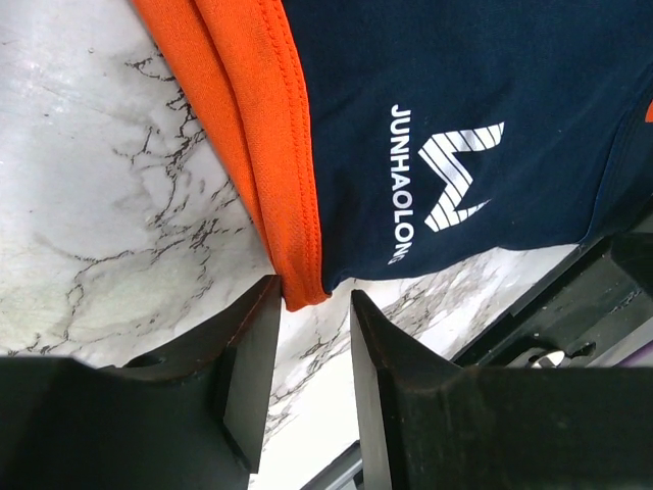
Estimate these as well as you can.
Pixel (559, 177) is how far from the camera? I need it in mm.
180 mm
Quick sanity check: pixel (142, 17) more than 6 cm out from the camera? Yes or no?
yes
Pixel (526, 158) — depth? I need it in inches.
6.3 in
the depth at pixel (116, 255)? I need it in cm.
13.4 cm
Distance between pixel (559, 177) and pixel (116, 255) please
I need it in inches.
7.3 in
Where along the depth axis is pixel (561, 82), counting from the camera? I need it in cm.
14.6 cm
